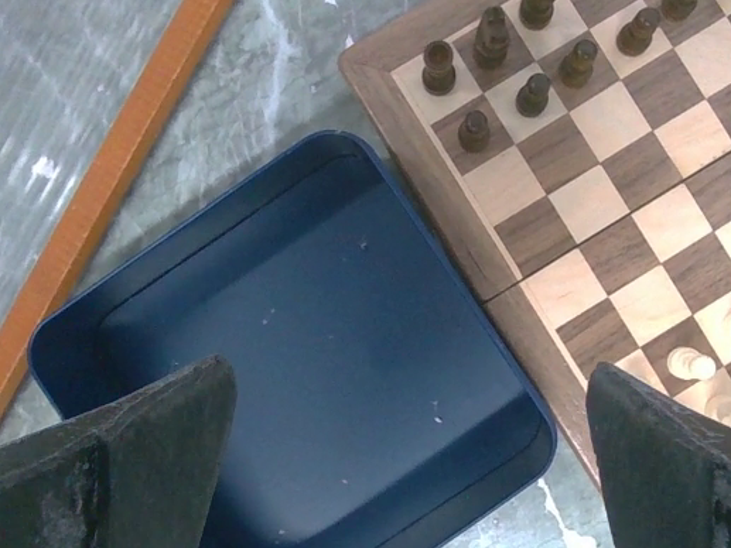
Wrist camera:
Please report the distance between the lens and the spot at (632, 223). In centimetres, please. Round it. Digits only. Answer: 29
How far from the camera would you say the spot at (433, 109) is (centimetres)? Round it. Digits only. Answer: 30
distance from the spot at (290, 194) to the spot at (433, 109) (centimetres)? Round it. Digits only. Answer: 9
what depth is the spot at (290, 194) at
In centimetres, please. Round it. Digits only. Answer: 33
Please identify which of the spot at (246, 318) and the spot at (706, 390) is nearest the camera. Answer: spot at (706, 390)
